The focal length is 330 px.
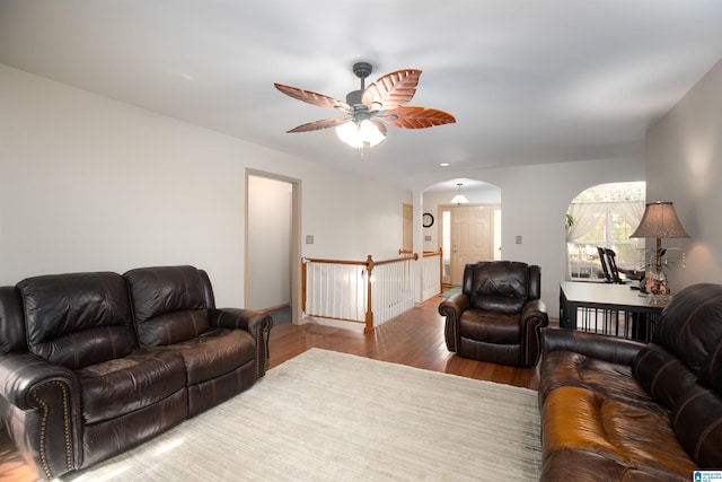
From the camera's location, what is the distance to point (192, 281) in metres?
3.07

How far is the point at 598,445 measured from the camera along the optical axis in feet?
4.21

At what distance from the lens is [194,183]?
3486 millimetres

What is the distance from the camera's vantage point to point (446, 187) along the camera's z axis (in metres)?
8.12

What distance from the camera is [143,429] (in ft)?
6.77

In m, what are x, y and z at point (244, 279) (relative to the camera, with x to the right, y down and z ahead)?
(-1.45, 0.47, 4.07)

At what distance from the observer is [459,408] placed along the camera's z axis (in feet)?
8.37

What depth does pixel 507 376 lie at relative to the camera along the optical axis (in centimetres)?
318

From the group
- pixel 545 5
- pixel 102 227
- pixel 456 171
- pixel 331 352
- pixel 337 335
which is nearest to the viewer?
pixel 545 5

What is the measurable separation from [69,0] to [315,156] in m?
3.22

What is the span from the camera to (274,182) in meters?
5.89

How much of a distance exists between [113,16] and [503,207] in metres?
5.39

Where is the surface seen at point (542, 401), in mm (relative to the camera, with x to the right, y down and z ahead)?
(1108, 980, 2012)

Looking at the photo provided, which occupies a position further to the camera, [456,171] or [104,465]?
[456,171]

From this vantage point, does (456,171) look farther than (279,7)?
Yes

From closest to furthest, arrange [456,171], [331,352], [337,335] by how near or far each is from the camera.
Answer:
1. [331,352]
2. [337,335]
3. [456,171]

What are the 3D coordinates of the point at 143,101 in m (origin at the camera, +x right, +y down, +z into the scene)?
(-1.88, -1.21, 2.85)

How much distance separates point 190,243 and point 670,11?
3998 mm

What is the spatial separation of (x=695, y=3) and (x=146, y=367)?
366 cm

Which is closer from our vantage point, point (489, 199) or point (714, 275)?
point (714, 275)

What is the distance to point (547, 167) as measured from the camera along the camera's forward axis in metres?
5.28

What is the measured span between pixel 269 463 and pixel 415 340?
104 inches

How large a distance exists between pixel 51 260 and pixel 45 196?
476 mm
